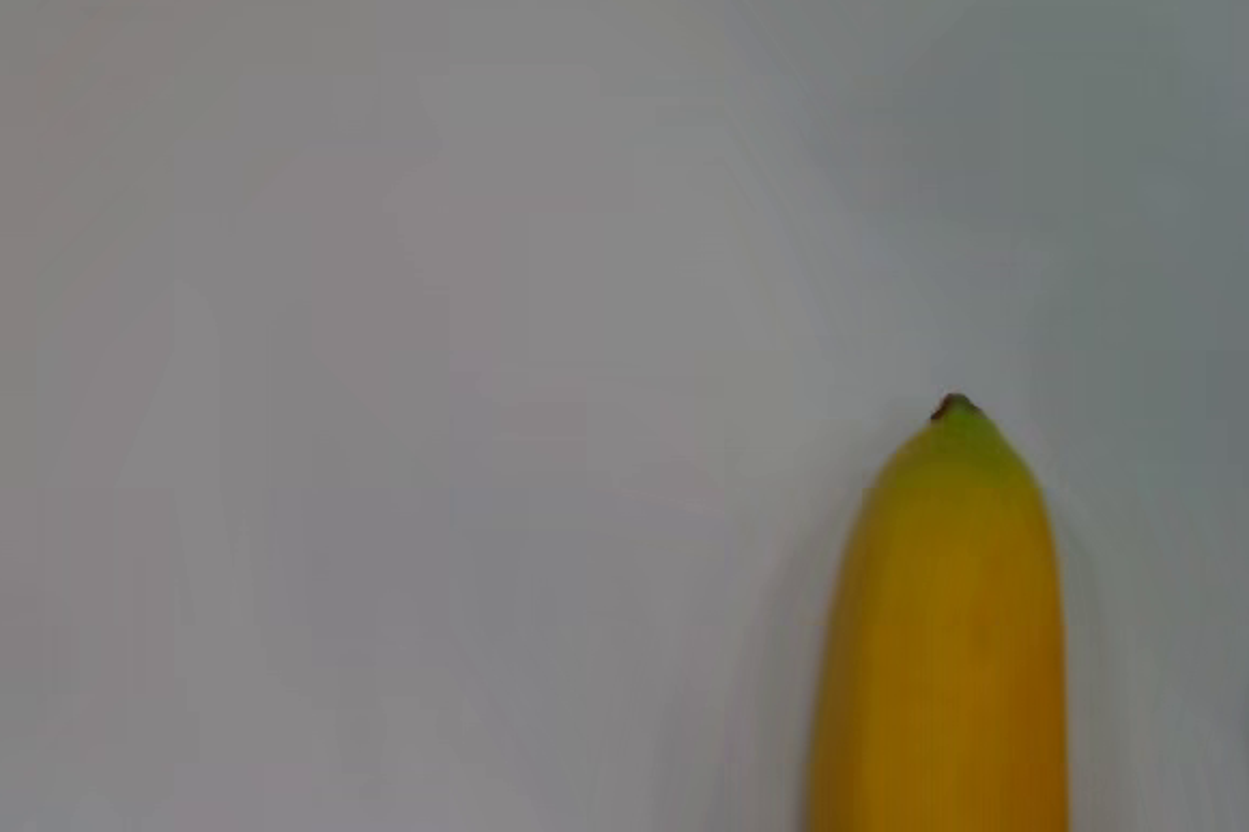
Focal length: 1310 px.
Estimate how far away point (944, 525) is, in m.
0.221
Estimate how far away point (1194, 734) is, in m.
0.223
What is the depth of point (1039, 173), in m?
0.314
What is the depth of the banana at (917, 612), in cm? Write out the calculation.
Real span ≈ 3.7 cm
Endpoints: (830, 612), (1060, 612)
Span in pixels = 1060 − 830 = 230 px
Distance from the camera = focal length × real span ÷ span in pixels = 1310 × 3.7 ÷ 230 = 21.1 cm
